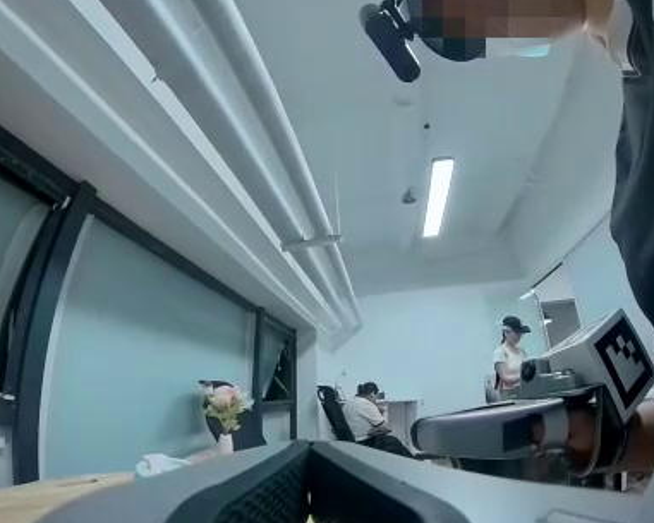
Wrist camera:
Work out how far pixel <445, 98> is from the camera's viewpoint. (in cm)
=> 227.2 cm
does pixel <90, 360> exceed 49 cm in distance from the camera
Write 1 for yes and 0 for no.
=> 1
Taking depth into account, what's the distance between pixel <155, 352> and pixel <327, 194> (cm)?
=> 261.5 cm
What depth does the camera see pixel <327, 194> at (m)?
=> 3.237 m
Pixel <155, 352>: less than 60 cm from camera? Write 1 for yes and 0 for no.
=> 0
